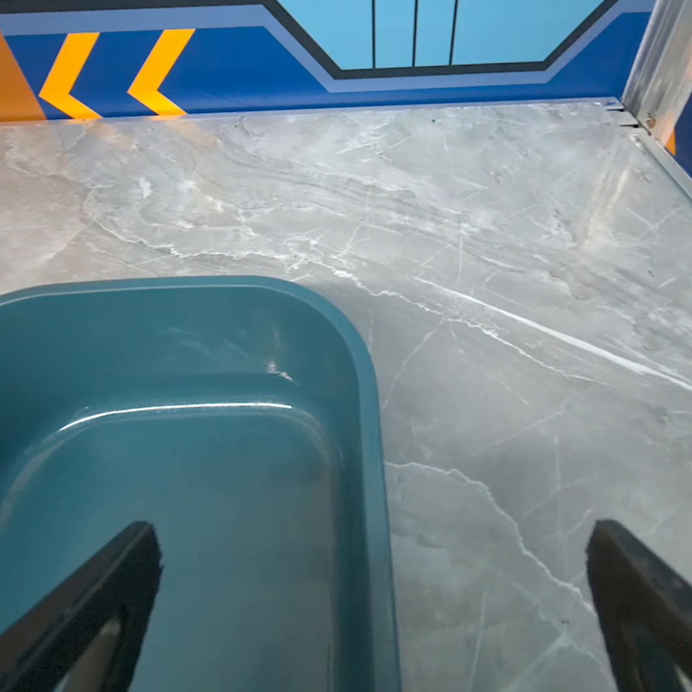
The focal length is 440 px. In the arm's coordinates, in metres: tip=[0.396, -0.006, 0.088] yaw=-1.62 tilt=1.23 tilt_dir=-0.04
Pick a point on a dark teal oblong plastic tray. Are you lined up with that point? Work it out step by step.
Dark teal oblong plastic tray: pixel (83, 409)
Spot straight below the gripper: (367, 558)
Offset right in the image: about -0.124 m
Offset up in the image: about 0.069 m
Image right, in the arm's axes = (cos(yaw), sin(yaw)) = (cos(-1.62), sin(-1.62)) = (-0.049, -0.999)
Image up, in the arm's axes = (-sin(yaw), cos(yaw)) = (0.999, -0.049)
Move = offset right * image right + offset up * image up = -0.124 * (-0.049, -0.999) + 0.069 * (0.999, -0.049) = (0.075, 0.120) m
Target = tip + move = (0.396, -0.006) + (0.075, 0.120) = (0.471, 0.114) m
Distance to move = sqrt(0.075^2 + 0.120^2) = 0.142 m
Lined up (within 0.02 m)? 0.142 >= 0.02, so no
